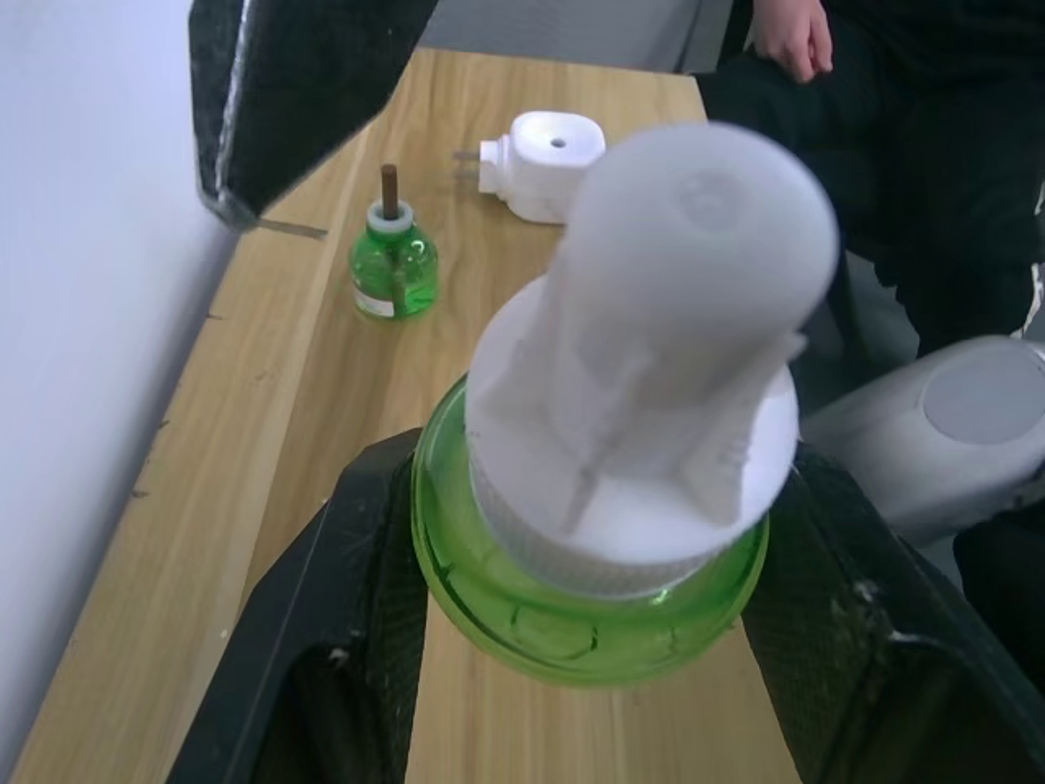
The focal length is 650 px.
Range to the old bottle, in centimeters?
30.2 cm
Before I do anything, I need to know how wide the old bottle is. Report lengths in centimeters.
3.6 cm
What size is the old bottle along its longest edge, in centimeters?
7.3 cm
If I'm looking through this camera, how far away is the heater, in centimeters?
34.6 cm
